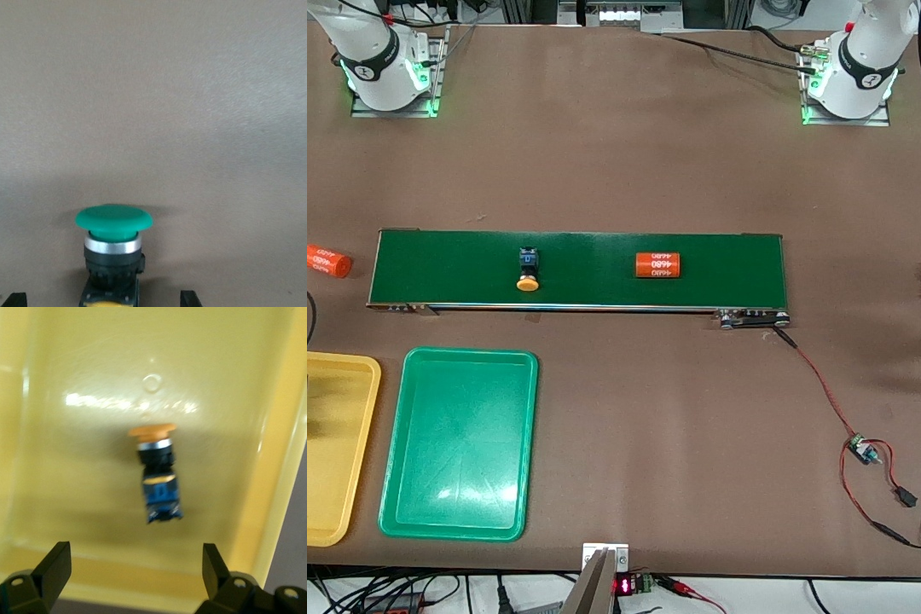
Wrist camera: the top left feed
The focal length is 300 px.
Q: Next target the green-capped button at column 114, row 255: what gripper-frame move gets the fingertips there in mm? No need to be exact.
A: right 6 mm, up 31 mm and back 16 mm
